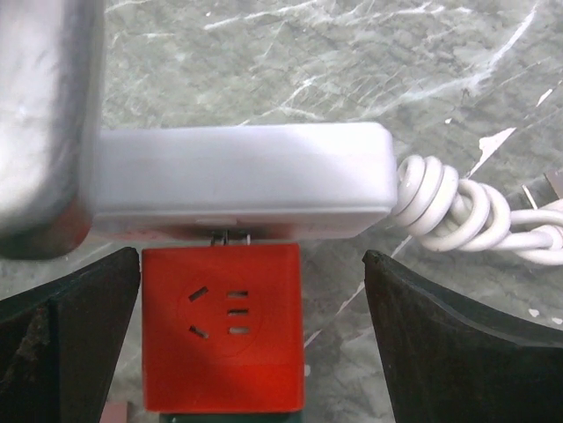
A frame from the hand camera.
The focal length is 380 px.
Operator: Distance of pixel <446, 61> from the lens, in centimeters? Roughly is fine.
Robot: About 23 cm
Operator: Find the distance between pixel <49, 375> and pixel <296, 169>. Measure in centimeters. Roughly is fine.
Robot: About 9 cm
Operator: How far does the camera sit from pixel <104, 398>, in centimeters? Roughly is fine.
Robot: About 12 cm
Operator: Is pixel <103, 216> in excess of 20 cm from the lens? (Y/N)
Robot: N
